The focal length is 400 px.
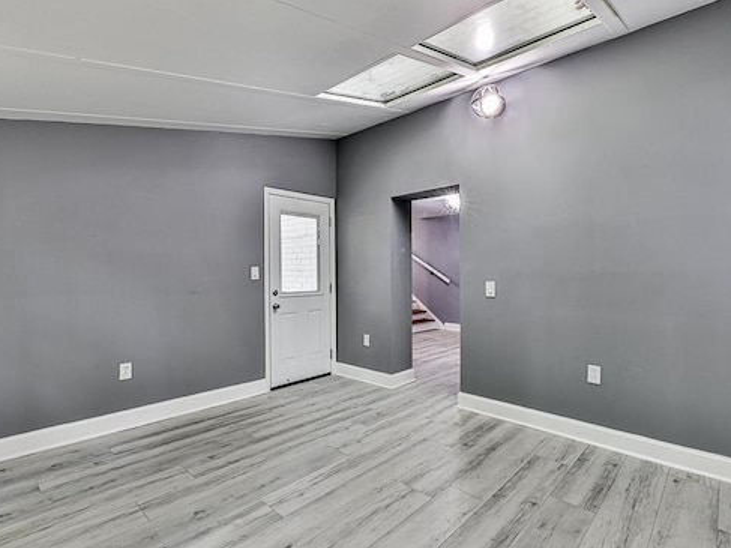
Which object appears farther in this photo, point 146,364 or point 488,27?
point 146,364

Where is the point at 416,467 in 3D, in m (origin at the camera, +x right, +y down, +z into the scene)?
(0.33, 1.24, 2.56)

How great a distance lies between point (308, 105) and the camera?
11.0 ft

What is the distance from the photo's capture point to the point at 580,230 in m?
2.89

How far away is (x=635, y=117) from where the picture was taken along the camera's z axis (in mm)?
2622

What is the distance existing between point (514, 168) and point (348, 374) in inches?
112

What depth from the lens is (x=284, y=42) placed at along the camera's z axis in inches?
90.6

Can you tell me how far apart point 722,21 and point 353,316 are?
12.3 ft

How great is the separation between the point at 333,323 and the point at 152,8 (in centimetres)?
349

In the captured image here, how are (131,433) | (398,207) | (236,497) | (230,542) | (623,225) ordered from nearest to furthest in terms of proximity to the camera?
(230,542) < (236,497) < (623,225) < (131,433) < (398,207)

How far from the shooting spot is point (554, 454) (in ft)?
8.87

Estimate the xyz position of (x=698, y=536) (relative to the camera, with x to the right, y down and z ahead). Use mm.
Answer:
(1574, 1240, 1846)

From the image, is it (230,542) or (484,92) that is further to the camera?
(484,92)

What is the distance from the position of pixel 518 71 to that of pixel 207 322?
344 centimetres

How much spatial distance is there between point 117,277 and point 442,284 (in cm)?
667

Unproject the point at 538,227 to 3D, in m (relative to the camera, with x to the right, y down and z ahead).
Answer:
(1.36, -0.36, 3.11)

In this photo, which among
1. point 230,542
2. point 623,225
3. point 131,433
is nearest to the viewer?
point 230,542

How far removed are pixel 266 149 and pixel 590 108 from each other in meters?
2.95

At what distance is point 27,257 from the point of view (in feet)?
9.60

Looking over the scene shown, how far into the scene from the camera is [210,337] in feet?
12.5

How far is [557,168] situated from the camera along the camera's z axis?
2992 millimetres

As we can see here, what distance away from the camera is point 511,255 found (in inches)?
129

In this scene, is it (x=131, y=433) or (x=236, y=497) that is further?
(x=131, y=433)
